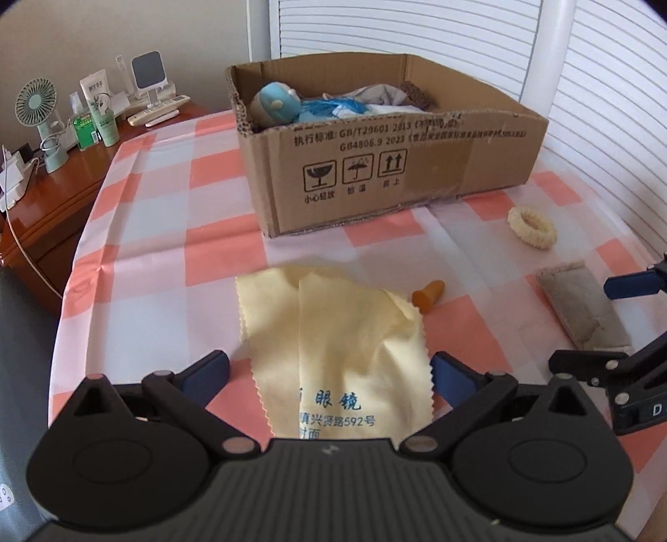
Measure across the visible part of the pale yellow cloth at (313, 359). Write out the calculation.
Real size ≈ 8.5 cm
Opposite edges: (251, 367), (424, 345)
Size in pixels = sqrt((424 - 251)^2 + (367 - 345)^2) = 174 px
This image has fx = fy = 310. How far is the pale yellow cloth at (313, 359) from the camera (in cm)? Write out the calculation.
Distance from the camera = focal length * real size / size in pixels = 310 * 8.5 / 174 = 15.1 cm
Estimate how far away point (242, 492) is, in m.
0.044
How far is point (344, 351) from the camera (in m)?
0.142
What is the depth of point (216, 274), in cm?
18.7
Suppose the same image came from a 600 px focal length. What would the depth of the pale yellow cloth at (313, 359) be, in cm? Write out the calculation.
Distance from the camera = focal length * real size / size in pixels = 600 * 8.5 / 174 = 29.3 cm
